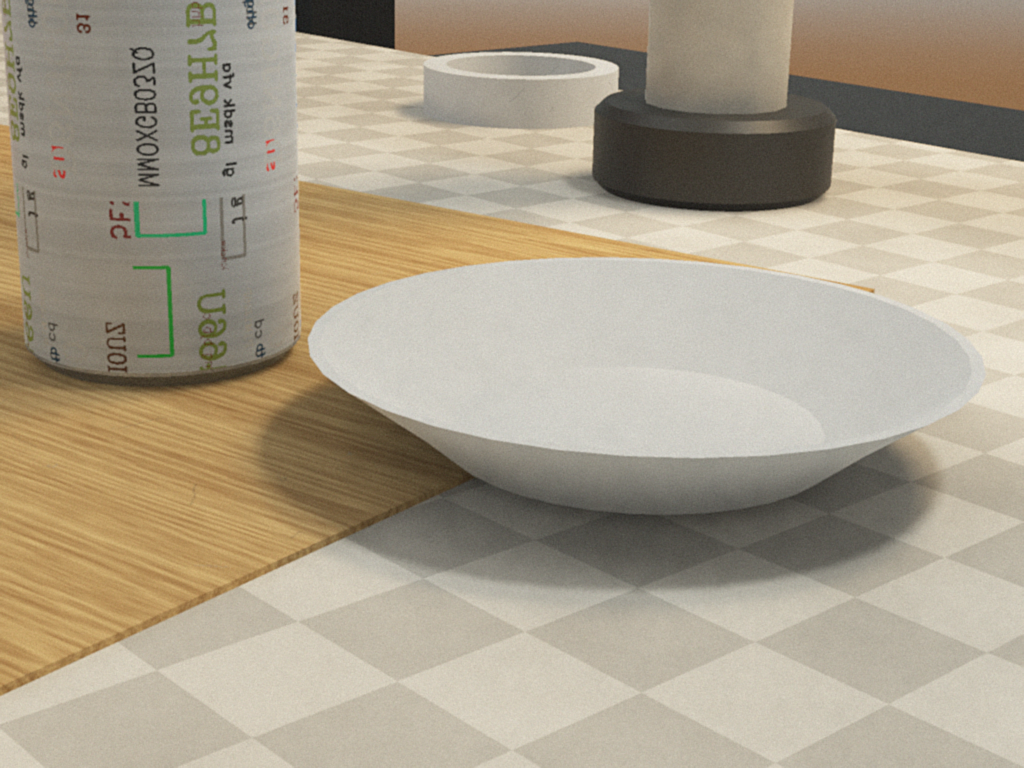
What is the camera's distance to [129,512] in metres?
0.36

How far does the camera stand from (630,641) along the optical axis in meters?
0.31

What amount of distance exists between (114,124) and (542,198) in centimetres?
28.3

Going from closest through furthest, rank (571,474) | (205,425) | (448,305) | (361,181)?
(571,474) → (205,425) → (448,305) → (361,181)

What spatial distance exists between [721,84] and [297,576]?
378mm

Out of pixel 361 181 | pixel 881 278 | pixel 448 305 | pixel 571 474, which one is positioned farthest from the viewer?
pixel 361 181

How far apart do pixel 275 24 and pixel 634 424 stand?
0.14m

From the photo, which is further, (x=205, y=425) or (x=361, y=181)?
(x=361, y=181)

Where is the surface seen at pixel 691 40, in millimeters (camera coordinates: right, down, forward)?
(69, -132, 654)

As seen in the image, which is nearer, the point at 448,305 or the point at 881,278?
the point at 448,305

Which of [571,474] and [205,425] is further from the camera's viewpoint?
[205,425]

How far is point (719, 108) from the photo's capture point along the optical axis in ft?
2.16

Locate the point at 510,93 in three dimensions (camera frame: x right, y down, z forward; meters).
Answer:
(-0.001, -0.139, 0.815)

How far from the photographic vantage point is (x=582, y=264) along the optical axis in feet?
1.54

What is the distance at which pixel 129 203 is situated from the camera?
16.39 inches

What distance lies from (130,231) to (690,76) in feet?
0.99

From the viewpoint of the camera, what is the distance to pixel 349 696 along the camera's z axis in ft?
0.95

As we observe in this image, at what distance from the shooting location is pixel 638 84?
18.835 feet

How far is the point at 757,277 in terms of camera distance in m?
0.46

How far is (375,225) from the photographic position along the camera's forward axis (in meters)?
0.61

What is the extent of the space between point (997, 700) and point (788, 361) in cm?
15.8

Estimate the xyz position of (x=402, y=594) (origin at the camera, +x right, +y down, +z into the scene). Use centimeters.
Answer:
(-2.1, 4.0, 32.7)

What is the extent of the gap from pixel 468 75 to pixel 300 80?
16.8 centimetres
